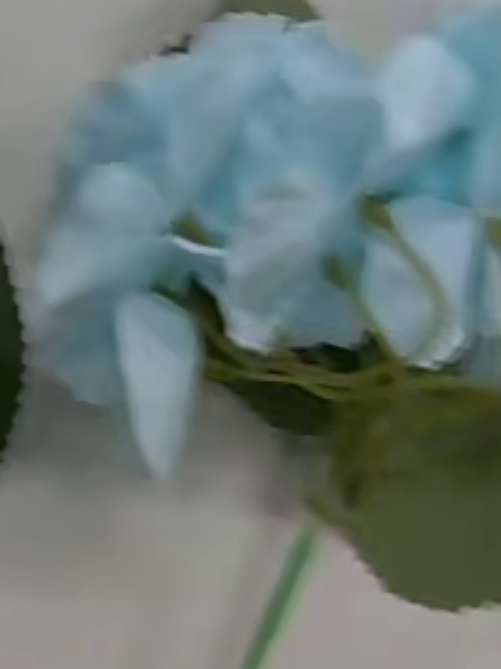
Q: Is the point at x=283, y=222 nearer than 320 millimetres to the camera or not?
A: Yes
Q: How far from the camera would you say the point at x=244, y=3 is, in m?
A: That's 0.246 metres.
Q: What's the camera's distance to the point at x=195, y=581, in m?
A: Around 0.233 metres.
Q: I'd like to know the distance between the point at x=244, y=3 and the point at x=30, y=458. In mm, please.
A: Around 122 millimetres.
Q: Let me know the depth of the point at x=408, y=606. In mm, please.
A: Close to 267 millimetres.
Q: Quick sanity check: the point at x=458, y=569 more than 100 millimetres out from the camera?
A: Yes
